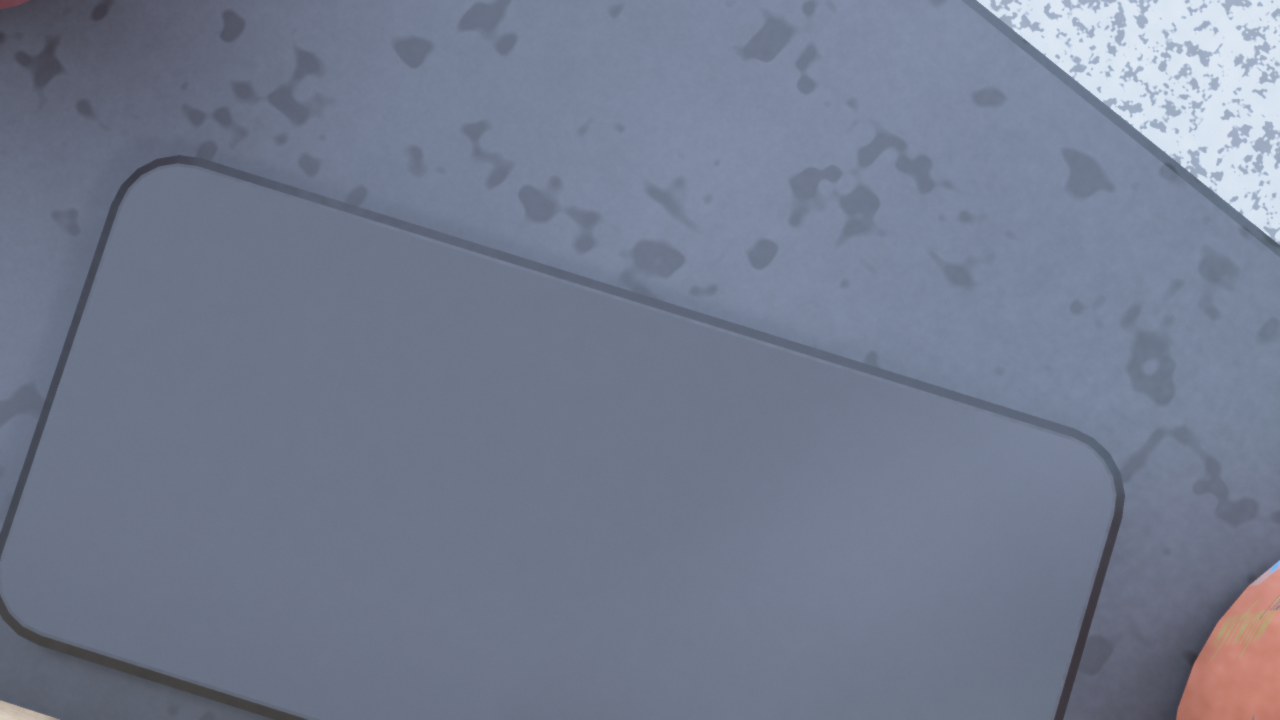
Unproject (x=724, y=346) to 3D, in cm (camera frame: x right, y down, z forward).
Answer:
(1.2, -0.2, 43.4)

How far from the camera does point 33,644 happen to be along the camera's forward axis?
1.433 feet

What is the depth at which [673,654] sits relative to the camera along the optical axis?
0.43 metres

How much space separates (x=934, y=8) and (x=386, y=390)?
0.329ft

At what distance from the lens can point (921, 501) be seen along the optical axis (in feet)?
1.42

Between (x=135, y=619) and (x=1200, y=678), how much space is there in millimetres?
152

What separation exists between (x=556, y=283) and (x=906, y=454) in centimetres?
5.7

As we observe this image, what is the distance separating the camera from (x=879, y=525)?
431mm

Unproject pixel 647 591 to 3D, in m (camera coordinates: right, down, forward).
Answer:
(0.001, 0.033, 0.430)

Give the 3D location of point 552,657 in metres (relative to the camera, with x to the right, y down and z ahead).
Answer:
(-0.013, 0.043, 0.429)

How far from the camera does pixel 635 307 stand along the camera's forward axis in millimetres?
435

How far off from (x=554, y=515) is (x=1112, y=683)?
3.36 inches

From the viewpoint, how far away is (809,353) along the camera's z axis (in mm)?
435

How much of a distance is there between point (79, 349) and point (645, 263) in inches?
3.30

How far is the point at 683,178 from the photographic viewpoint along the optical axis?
0.45 meters

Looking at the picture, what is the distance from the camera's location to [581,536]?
1.414 feet

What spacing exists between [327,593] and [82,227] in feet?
0.22

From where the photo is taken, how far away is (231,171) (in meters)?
0.44
